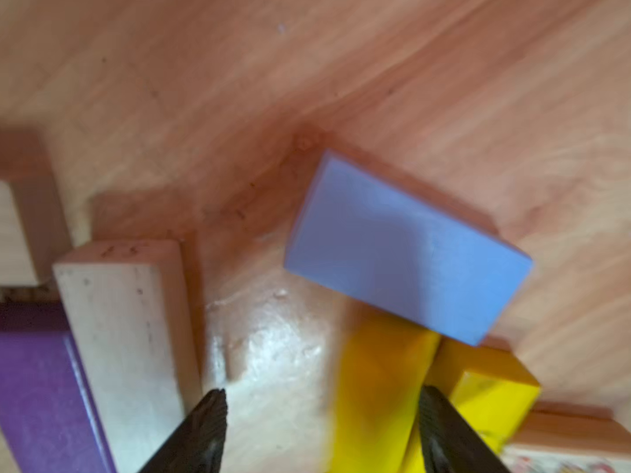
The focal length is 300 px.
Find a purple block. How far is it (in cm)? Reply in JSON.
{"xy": [381, 247], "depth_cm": 7.3}
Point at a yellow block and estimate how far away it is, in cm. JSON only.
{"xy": [486, 382], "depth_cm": 9.1}
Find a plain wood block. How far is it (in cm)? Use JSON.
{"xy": [119, 280], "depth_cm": 7.3}
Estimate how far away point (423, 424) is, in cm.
9.4
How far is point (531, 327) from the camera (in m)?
0.103
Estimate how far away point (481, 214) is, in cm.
8.8
